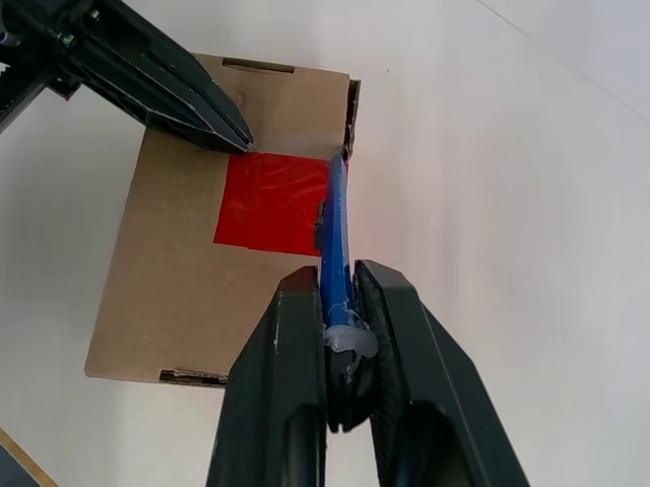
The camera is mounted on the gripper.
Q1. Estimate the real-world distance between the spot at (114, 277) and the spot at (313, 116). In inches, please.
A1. Approximately 4.0 inches.

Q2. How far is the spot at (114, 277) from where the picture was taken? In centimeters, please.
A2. 14.5 centimeters from the camera.

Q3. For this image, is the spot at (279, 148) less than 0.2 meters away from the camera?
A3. yep

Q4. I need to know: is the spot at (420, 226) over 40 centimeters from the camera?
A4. nope

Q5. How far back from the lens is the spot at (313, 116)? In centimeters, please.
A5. The depth is 17.2 centimeters.

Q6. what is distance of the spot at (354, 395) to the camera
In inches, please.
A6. 2.6 inches or so.

